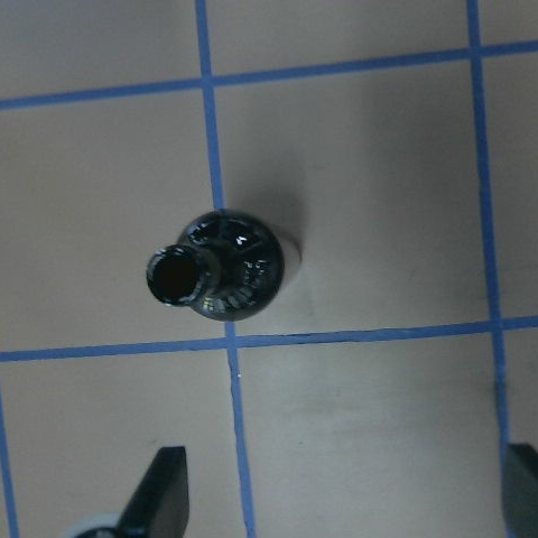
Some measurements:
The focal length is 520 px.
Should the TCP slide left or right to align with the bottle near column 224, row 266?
left
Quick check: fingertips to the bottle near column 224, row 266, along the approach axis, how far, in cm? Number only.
11.2
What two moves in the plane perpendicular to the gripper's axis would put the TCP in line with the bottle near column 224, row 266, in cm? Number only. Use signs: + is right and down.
[-5.2, -4.8]
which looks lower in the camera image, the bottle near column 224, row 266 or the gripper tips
the gripper tips
